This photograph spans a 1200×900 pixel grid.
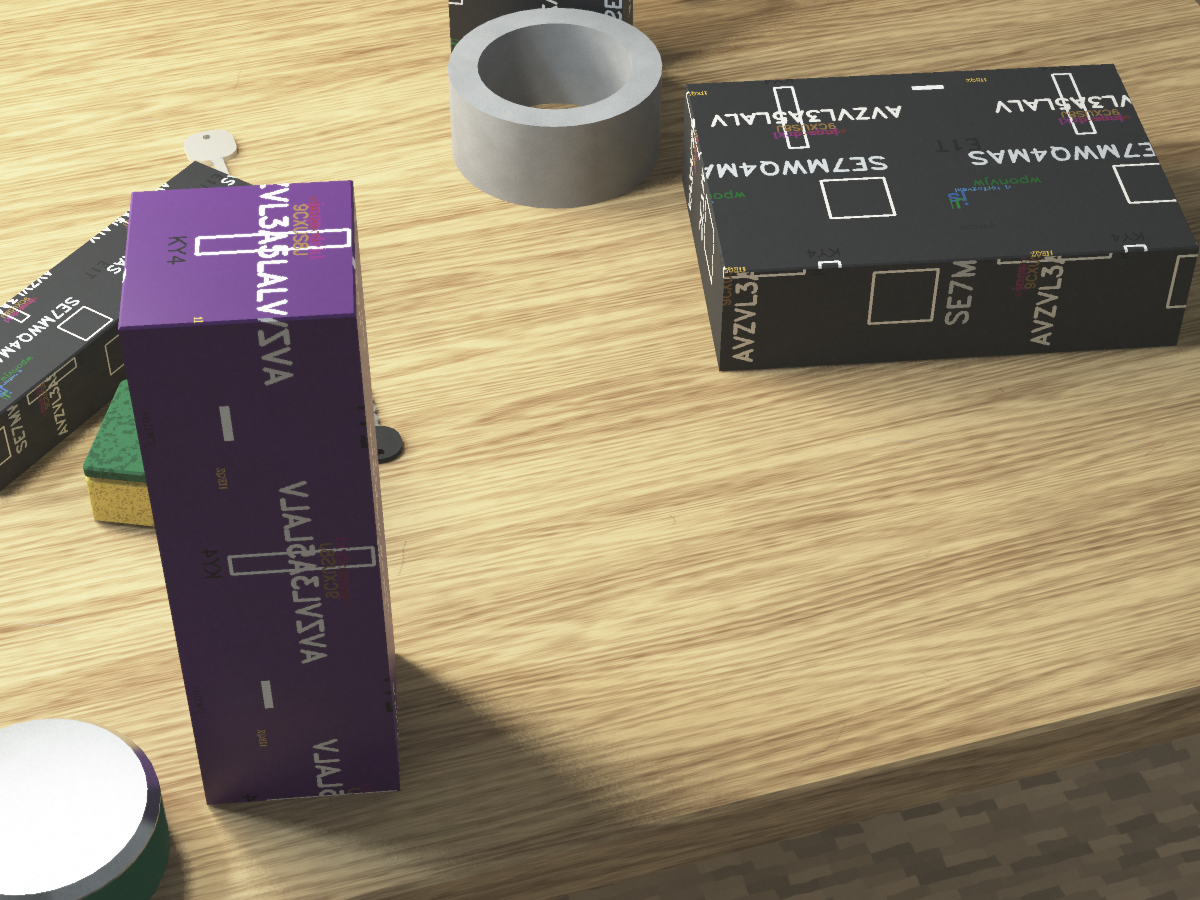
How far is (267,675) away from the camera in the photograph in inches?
30.59

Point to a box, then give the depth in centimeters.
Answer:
(265, 482), 71.5 centimeters

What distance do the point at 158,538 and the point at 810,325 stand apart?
0.361m

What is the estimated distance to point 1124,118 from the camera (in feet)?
3.437

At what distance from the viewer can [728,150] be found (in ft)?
3.372

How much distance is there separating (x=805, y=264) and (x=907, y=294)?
0.162ft

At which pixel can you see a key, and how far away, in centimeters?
[211, 148], 112.1 centimeters

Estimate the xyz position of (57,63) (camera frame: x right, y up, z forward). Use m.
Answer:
(-0.287, 0.204, 1.182)

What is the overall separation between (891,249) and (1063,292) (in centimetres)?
8.1

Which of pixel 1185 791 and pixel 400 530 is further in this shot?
pixel 1185 791

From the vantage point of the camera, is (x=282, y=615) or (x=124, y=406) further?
(x=124, y=406)

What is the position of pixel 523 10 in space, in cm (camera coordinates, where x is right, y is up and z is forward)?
(-3.9, 22.5, 114.3)

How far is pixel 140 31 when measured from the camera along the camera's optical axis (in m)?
1.205

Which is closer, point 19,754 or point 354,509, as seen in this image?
point 354,509

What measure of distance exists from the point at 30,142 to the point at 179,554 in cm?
46.4

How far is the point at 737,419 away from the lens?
38.51 inches

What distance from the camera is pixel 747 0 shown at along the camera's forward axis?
1.230 m

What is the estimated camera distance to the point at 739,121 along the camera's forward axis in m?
1.045

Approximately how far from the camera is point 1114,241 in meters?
0.979
